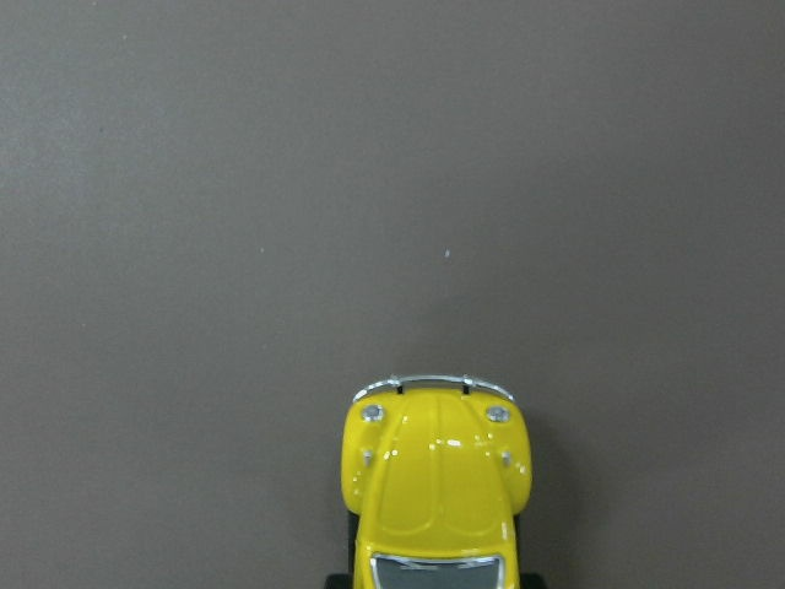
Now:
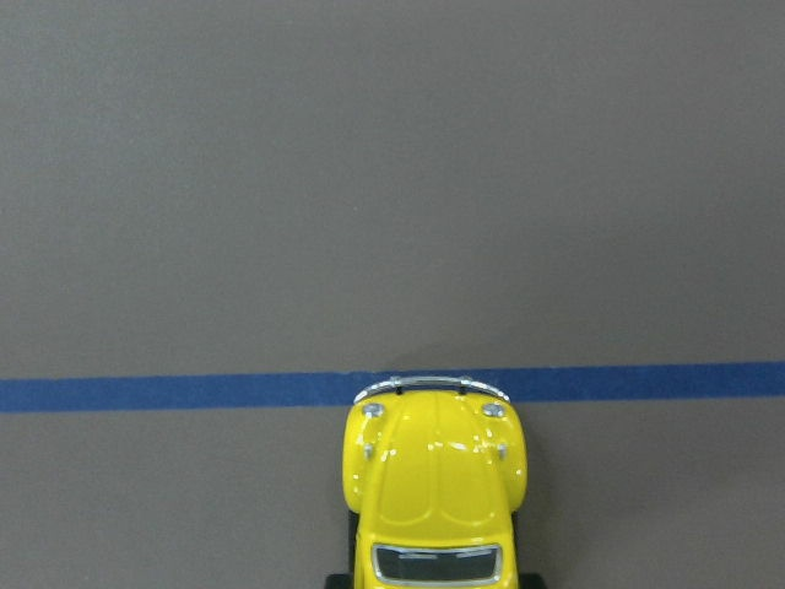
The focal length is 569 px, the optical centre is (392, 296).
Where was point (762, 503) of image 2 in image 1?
out of view
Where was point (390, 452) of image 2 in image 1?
moved
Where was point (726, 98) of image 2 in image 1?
[716, 401]
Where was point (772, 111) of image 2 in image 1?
[763, 411]
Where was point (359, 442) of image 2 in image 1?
moved
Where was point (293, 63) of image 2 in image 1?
[271, 388]
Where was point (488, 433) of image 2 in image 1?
moved
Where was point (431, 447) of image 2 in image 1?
moved
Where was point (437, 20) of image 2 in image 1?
[413, 333]
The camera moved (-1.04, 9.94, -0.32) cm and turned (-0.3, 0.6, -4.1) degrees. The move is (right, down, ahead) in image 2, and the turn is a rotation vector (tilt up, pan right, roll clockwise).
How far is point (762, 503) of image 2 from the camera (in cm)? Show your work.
In image 1: out of view, so can't triangulate
Depth by eye ≈ 16.4 cm
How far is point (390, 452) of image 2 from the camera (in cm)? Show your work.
In image 1: it moved, so can't triangulate
Depth by eye ≈ 12.9 cm
